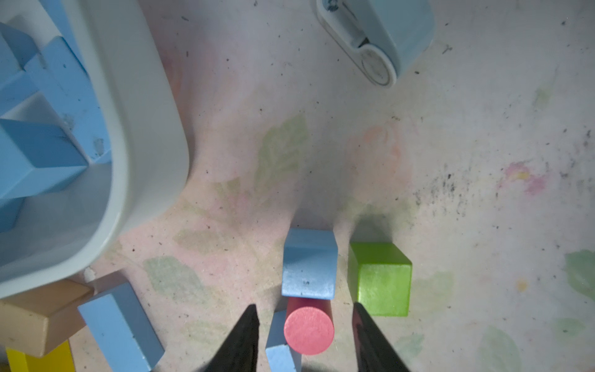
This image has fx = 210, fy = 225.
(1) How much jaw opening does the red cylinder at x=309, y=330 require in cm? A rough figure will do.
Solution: 3 cm
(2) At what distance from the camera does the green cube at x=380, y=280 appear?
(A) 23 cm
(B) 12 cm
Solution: B
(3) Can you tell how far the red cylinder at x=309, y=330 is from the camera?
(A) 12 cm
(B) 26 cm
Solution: A
